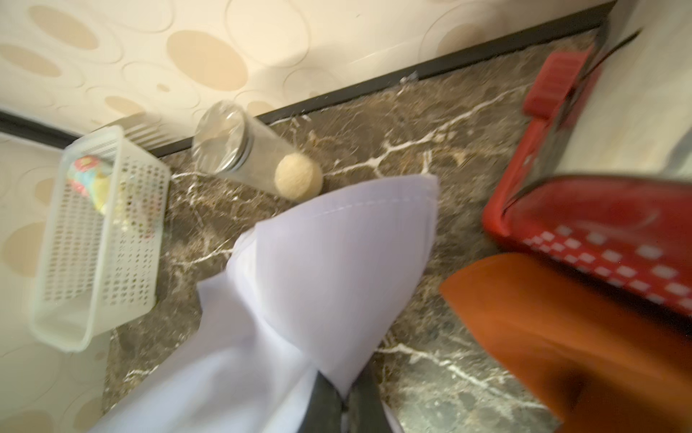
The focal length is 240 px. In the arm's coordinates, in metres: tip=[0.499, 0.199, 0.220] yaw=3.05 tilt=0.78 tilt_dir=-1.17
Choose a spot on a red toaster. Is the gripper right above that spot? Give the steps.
Red toaster: pixel (599, 225)
Where the gripper would land: (420, 298)
Gap right in the picture ≈ 0.102 m
Gap up in the picture ≈ 0.049 m
Picture right, in the arm's axes = (cos(yaw), sin(yaw)) = (cos(3.05), sin(3.05)) = (-0.996, 0.091)
Picture up, in the arm's axes = (-sin(yaw), cos(yaw)) = (-0.091, -0.996)
Move = gap right × picture right + gap up × picture up = 0.102 × (-0.996, 0.091) + 0.049 × (-0.091, -0.996) = (-0.106, -0.040) m
Target = tip + move = (0.499, 0.199) + (-0.106, -0.040) = (0.393, 0.159) m
Length of the move = √((-0.106)² + (-0.040)²) = 0.113 m
Lined up (within 0.02 m)? 0.113 ≥ 0.02, so no
